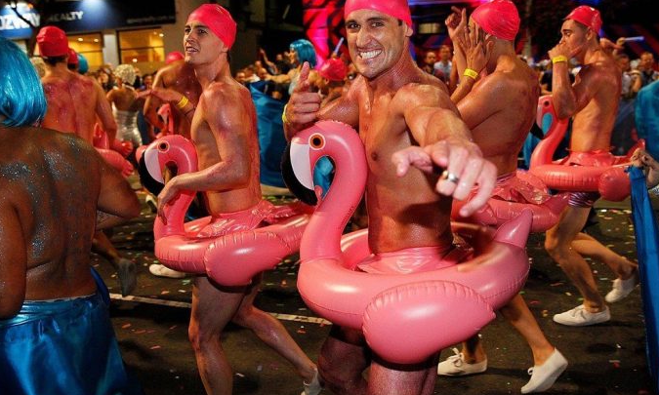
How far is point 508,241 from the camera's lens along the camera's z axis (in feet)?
6.98

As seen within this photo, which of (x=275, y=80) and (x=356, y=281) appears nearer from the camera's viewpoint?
(x=356, y=281)

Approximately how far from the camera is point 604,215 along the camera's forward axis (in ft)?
26.2

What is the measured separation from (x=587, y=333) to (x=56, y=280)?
12.8 feet

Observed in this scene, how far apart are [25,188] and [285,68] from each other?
12136mm

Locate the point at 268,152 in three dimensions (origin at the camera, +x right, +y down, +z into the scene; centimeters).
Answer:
(-96, -71, 941)

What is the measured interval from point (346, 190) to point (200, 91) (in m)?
2.48

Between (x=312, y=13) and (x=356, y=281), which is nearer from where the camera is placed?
(x=356, y=281)

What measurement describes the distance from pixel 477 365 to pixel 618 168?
1518mm

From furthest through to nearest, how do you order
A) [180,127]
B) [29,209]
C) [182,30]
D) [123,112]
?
1. [182,30]
2. [123,112]
3. [180,127]
4. [29,209]

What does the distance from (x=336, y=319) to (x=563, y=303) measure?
12.1 feet

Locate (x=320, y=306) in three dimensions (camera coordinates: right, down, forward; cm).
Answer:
(-3, 38, 206)

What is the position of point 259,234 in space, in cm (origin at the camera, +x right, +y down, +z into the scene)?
(-34, 18, 285)

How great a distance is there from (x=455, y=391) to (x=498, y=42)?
2.24 meters

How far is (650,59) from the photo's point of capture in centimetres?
1197

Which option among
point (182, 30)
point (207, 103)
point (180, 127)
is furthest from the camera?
point (182, 30)

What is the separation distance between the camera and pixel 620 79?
482cm

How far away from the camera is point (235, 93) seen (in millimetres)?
3129

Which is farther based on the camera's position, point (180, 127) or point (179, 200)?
point (180, 127)

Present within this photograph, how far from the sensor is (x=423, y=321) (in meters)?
1.78

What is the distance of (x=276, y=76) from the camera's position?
11.6 meters

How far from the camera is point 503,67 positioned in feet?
12.1

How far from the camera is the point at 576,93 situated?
476 cm
